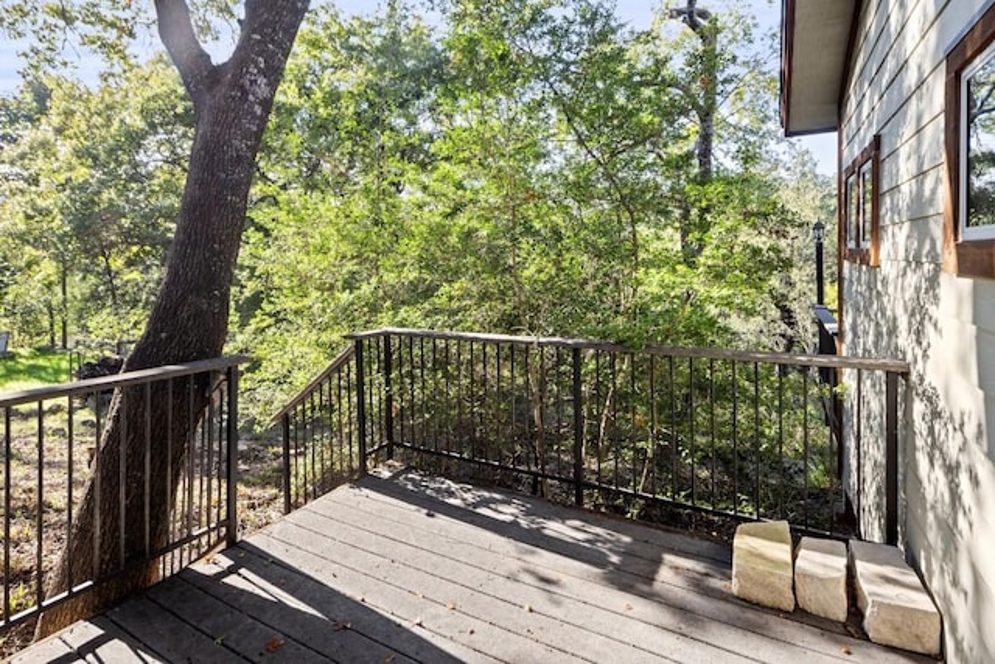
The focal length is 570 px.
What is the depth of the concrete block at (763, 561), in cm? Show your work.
Endpoints: (771, 520), (771, 608)
Physical size ≈ 38.0 cm
Size in the image = 608 - 520 = 88 px
Distance from the camera = focal length · physical size / size in the image = 570 · 38.0 / 88 = 246.1 cm
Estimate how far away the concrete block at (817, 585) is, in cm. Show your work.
Endpoints: (820, 538), (822, 618)
Physical size ≈ 32.9 cm
Size in the image = √((822 - 820)² + (618 - 538)²) = 80 px
Distance from the camera = focal length · physical size / size in the image = 570 · 32.9 / 80 = 234.4 cm
